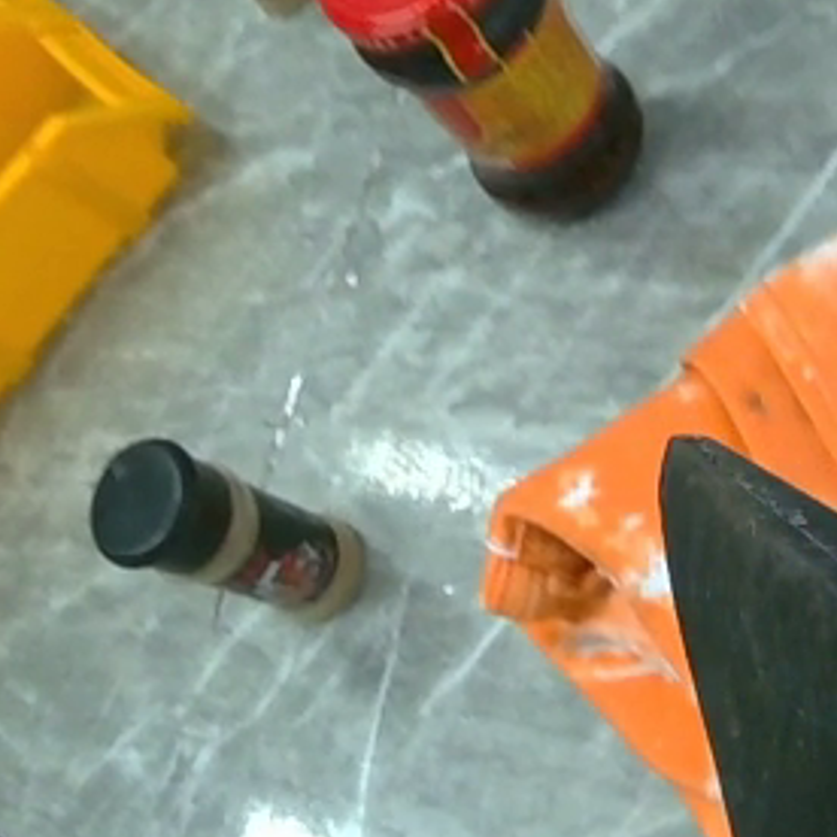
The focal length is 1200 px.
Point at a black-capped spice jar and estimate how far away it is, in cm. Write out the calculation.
Position in the image: (174, 514)
Endpoints: (214, 584), (244, 482)
Size in the image = √((244 - 214)² + (584 - 482)²) = 106 px
Physical size ≈ 3.4 cm
Depth = focal length × physical size / size in the image = 1200 × 3.4 / 106 = 38.5 cm
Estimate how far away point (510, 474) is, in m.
0.422
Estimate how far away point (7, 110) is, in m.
0.606
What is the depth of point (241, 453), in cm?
48.7
